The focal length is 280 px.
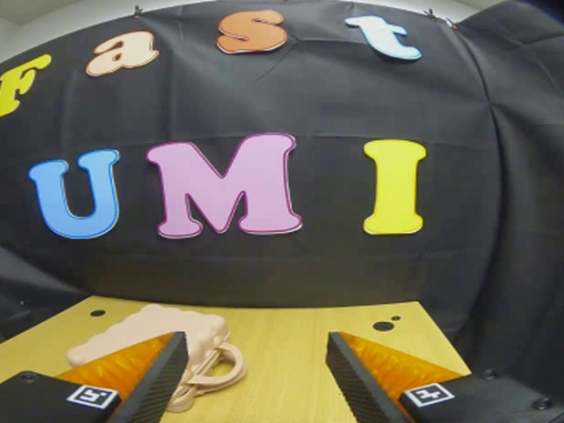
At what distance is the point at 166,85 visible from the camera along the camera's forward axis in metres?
0.550

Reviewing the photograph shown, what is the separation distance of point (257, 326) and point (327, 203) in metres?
0.364

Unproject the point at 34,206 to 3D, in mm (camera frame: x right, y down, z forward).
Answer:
(-694, -54, 533)

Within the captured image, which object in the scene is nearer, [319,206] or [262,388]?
[262,388]

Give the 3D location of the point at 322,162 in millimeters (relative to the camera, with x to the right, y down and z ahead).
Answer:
(92, -126, 606)

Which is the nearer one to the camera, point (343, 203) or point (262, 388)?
point (262, 388)

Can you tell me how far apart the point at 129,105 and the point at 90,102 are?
0.144 m

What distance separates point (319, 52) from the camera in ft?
1.750

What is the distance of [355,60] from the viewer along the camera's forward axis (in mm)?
541

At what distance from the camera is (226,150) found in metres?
0.601

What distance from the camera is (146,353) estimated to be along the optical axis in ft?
0.330

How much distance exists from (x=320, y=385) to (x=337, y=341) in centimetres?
37.2

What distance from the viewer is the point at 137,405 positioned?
0.057 m

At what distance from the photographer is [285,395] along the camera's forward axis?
35.7cm

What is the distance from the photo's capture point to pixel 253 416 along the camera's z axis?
0.302 metres

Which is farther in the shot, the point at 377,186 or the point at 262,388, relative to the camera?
the point at 377,186

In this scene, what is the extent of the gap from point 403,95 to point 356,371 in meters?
0.681

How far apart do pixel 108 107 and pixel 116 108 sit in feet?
0.099

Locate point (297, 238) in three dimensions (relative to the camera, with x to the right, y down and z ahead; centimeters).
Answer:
(3.6, 7.2, 64.7)

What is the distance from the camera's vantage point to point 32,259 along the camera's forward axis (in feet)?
1.816

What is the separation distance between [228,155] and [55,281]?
28.71 inches
